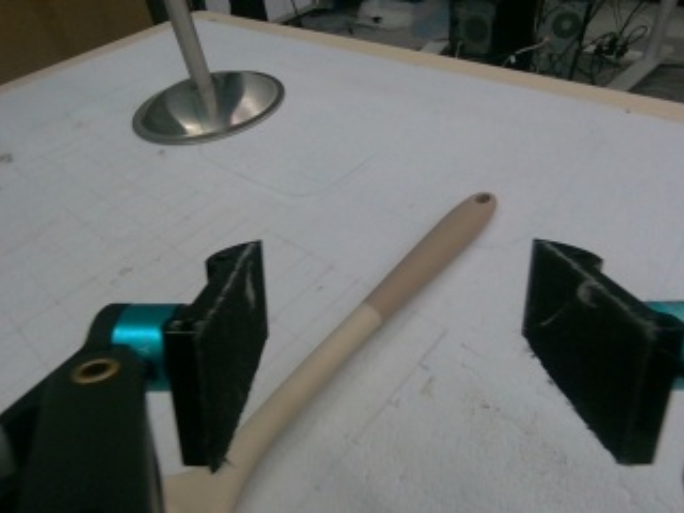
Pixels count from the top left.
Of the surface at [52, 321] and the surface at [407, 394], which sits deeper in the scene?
surface at [52, 321]
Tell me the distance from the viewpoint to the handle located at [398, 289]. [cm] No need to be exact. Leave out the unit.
24
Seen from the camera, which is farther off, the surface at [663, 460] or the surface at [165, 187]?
surface at [165, 187]
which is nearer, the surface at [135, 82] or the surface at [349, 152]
surface at [349, 152]
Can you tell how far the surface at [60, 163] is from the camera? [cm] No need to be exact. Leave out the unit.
41
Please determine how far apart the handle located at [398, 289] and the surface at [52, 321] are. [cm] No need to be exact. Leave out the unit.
20
